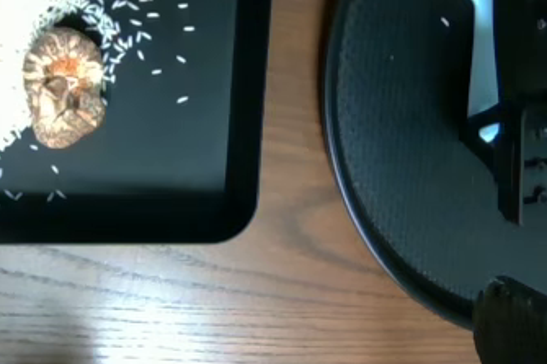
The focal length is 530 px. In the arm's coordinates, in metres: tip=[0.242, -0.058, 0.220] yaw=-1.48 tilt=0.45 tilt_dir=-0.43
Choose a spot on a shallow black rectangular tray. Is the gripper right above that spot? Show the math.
Shallow black rectangular tray: at (160, 175)
Spot straight below the gripper: (138, 150)
Error right in the picture ≈ 0.014 m
Error up in the picture ≈ -0.015 m
Picture right, in the arm's axes = (cos(yaw), sin(yaw)) = (cos(-1.48), sin(-1.48)) = (0.091, -0.996)
Picture up, in the arm's axes = (-sin(yaw), cos(yaw)) = (0.996, 0.091)
Move = error right × picture right + error up × picture up = 0.014 × (0.091, -0.996) + (-0.015) × (0.996, 0.091) = (-0.014, -0.015) m
Target = tip + move = (0.242, -0.058) + (-0.014, -0.015) = (0.228, -0.073) m
Distance to move = √((-0.014)² + (-0.015)²) = 0.021 m
Lined up (within 0.02 m)? 0.021 ≥ 0.02, so no
